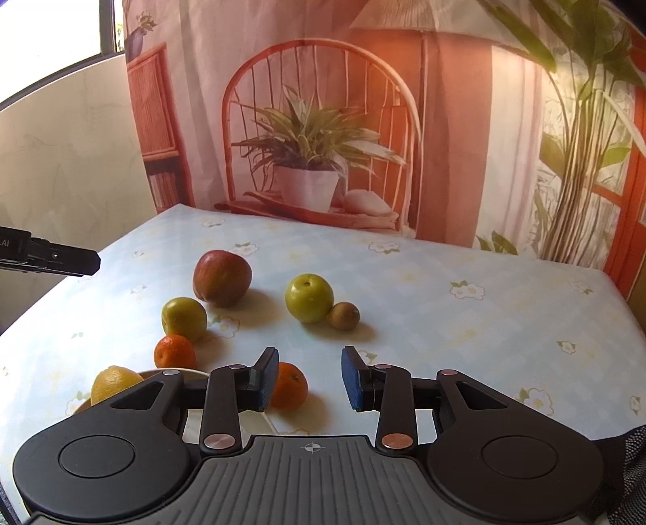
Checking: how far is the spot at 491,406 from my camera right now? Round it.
Approx. 3 in
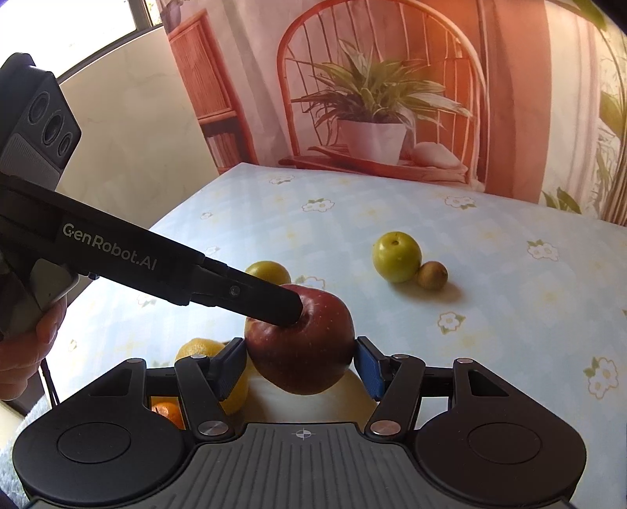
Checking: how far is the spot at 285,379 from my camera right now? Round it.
Approx. 5 in
